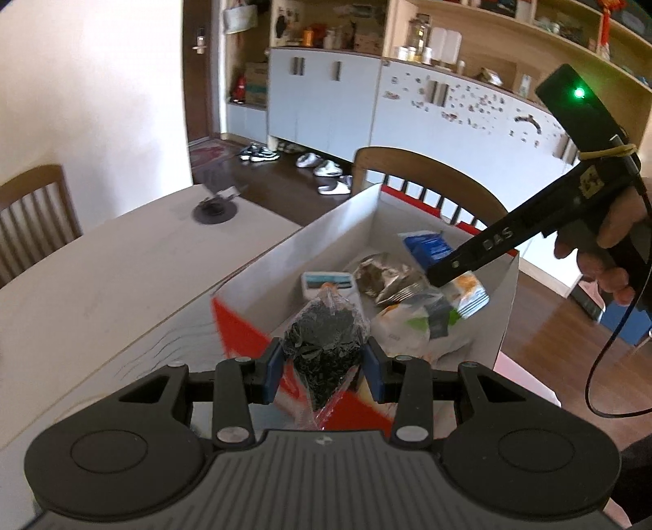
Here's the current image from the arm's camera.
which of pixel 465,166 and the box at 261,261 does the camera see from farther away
pixel 465,166
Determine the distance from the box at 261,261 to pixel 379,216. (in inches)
8.5
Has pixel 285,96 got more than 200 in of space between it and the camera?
no
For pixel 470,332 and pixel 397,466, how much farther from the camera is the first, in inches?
10.5
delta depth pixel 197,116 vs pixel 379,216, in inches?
83.2
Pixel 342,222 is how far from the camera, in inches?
14.3
